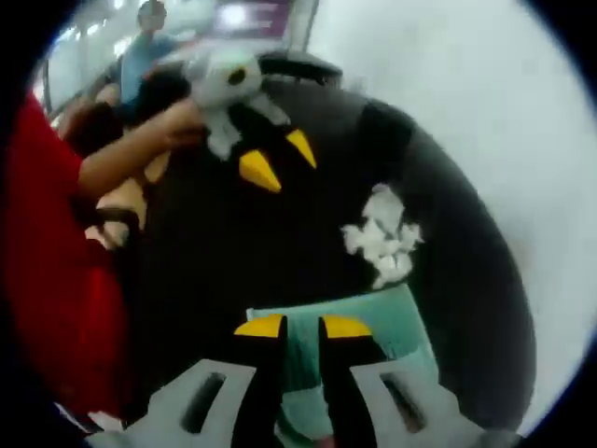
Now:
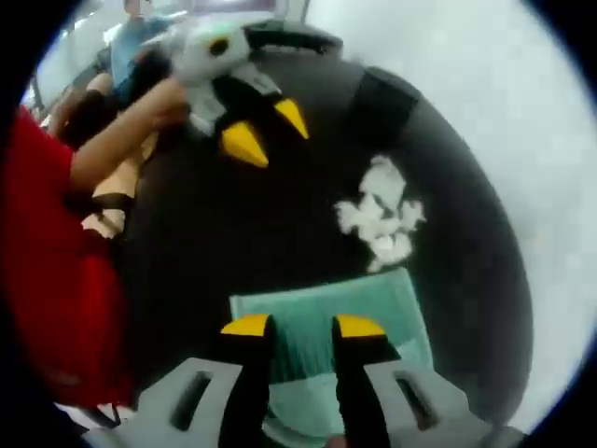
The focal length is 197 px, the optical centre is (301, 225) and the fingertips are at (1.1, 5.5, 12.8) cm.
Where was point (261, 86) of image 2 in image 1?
[274, 116]
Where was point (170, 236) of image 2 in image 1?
[181, 251]
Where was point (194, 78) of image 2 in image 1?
[212, 105]
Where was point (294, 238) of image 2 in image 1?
[304, 257]
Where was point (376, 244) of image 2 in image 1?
[380, 263]
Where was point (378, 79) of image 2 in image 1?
[379, 113]
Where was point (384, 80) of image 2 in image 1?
[385, 114]
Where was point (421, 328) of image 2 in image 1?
[425, 341]
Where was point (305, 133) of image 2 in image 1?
[314, 162]
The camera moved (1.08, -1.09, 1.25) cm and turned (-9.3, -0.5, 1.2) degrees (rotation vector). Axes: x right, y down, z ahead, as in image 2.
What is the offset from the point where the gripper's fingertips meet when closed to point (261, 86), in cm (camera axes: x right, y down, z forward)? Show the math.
In image 1: (274, 116)
Lens distortion: too large to triangulate
Estimated depth ≈ 17.2 cm
Right of the camera ≈ -4.3 cm
Down from the camera ≈ -15.1 cm
Offset = (right, down, depth) − fingertips = (-4.3, -15.1, 17.2) − (1.1, 5.5, 12.8) = (-5.4, -20.6, 4.4) cm
Is that point where the fingertips would close? no
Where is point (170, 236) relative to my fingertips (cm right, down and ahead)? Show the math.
In image 1: (181, 251)
Lens distortion: too large to triangulate
Estimated depth ≈ 14.6 cm
Right of the camera ≈ -11.6 cm
Down from the camera ≈ 1.0 cm
Offset = (right, down, depth) − fingertips = (-11.6, 1.0, 14.6) − (1.1, 5.5, 12.8) = (-12.7, -4.5, 1.8) cm
Is that point where the fingertips would close? no
